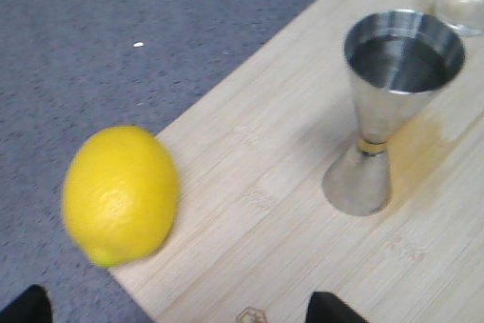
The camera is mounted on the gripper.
the lemon aperture needed:
7 centimeters
